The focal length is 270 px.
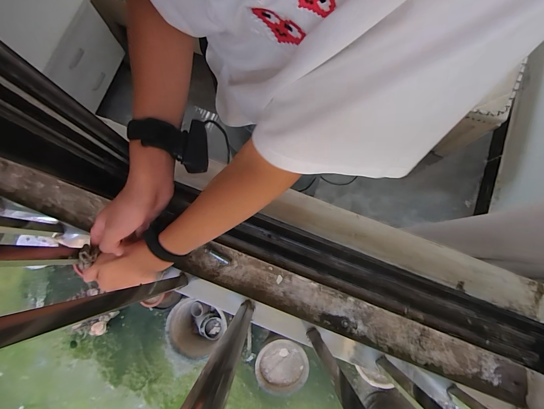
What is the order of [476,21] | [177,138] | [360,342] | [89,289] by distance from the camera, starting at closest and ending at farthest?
[476,21], [177,138], [360,342], [89,289]

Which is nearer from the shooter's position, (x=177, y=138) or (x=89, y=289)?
(x=177, y=138)

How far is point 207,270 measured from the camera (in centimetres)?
52.1

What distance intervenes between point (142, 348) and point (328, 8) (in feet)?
6.929

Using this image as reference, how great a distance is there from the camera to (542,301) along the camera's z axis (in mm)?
499

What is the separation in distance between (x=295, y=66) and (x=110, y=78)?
1.388 meters

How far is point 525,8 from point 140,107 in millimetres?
348

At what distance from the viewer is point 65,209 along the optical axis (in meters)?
0.536

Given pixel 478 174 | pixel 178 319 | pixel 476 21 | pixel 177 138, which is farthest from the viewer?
pixel 178 319

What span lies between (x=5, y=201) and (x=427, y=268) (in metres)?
0.820

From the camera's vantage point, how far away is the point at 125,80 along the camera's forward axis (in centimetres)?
133.1

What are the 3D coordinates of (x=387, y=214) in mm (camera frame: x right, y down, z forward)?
(573, 48, 1331)

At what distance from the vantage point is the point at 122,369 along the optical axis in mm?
1749

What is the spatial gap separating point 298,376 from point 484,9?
1.645 metres

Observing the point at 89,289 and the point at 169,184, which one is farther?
the point at 89,289

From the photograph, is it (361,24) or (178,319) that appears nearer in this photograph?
(361,24)

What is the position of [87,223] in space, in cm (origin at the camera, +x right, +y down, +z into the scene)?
(-36.8, 3.8, 53.5)

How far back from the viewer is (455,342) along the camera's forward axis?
49.7 centimetres

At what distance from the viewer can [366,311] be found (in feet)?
1.671

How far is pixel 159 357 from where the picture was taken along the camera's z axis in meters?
1.782

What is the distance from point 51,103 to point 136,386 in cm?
203.2

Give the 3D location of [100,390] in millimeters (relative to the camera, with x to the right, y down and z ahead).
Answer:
(-1062, 1154, 1664)

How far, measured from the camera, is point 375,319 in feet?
1.666
